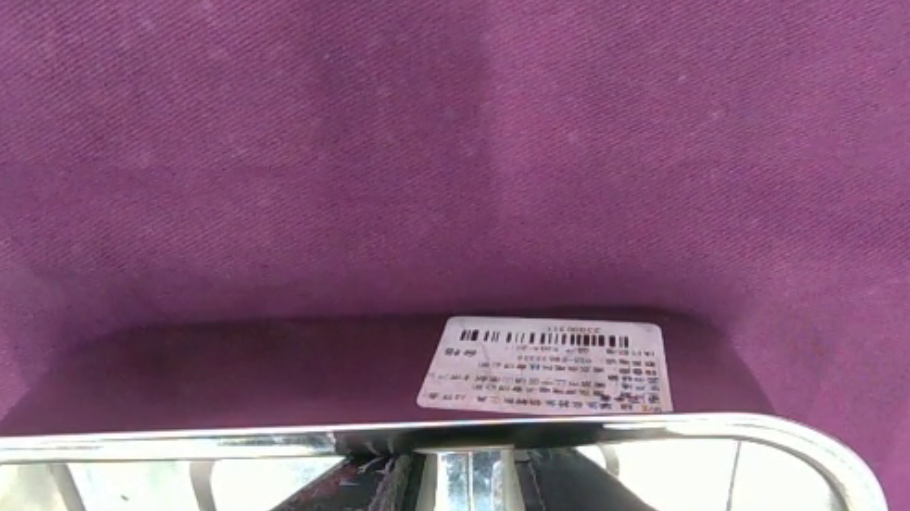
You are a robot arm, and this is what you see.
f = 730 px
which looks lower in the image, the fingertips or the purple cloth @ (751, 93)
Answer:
the fingertips
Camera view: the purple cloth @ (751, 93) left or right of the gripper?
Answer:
right
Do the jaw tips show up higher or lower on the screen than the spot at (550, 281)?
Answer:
lower
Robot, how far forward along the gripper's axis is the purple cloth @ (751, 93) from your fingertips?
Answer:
around 2.5 centimeters
